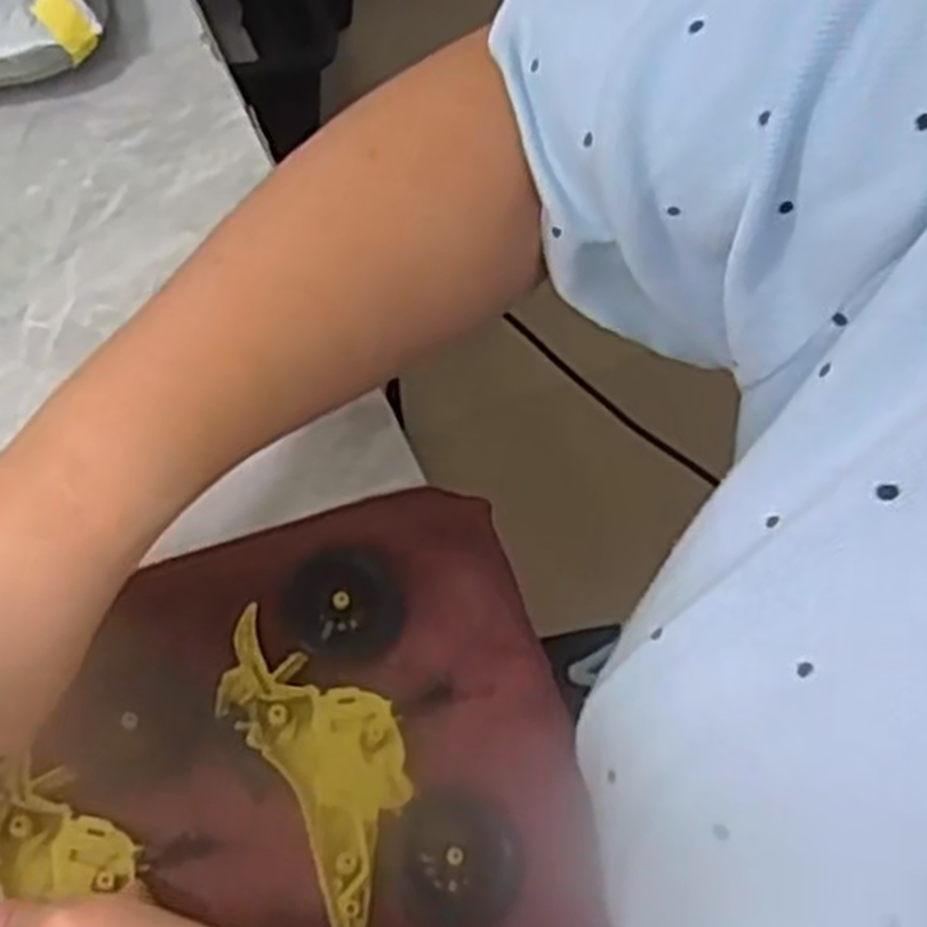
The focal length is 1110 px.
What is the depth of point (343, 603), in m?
0.35
